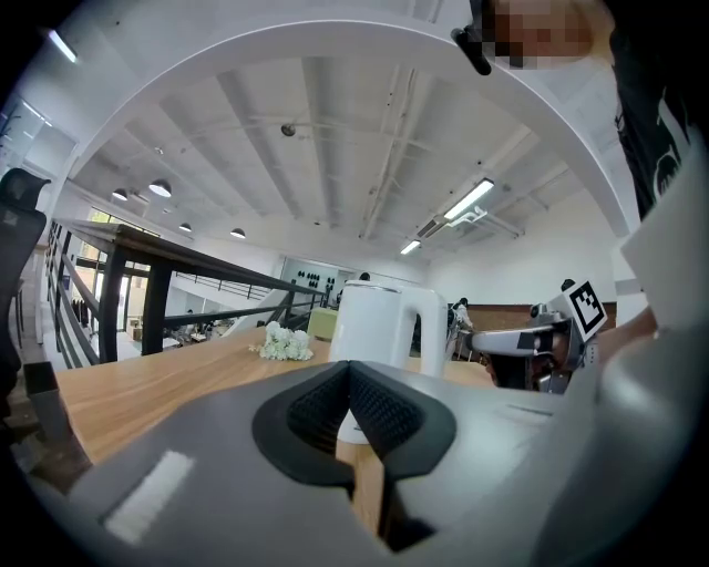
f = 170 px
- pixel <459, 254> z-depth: 4.94 metres
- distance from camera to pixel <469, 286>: 4.25 metres
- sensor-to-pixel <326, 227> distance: 6.64 metres
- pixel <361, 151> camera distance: 2.82 metres
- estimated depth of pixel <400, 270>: 6.81 metres
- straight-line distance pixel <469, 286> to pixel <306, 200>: 5.83 metres
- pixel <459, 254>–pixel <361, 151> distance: 4.31 metres
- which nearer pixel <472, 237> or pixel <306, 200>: pixel <472, 237>
